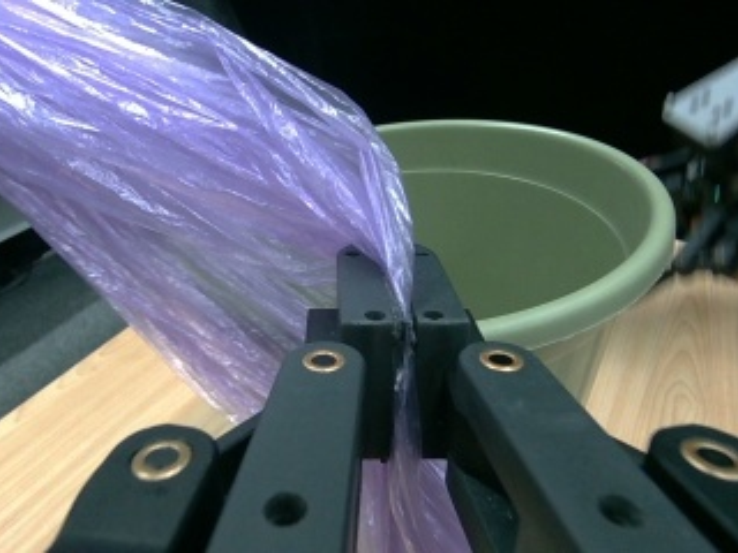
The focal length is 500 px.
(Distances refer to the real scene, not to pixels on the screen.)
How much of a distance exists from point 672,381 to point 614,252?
0.204 m

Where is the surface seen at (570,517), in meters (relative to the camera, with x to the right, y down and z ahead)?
(0.019, 0.023, 0.048)

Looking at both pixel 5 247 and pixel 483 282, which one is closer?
pixel 483 282

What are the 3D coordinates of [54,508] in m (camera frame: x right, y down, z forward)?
(-0.220, 0.162, 0.335)

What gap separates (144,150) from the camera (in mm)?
118

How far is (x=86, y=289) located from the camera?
1.838m

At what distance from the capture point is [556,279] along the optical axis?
28.0 cm

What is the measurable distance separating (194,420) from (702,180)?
0.418 m

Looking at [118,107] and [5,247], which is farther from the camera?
[5,247]

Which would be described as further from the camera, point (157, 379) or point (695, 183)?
point (157, 379)

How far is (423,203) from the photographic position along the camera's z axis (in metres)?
0.337

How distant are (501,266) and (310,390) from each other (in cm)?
26.5

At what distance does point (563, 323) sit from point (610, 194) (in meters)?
0.124

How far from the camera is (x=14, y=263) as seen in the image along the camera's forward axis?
6.409 ft

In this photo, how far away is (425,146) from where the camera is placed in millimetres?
324

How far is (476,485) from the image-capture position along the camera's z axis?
74 mm

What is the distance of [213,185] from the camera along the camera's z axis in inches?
4.64
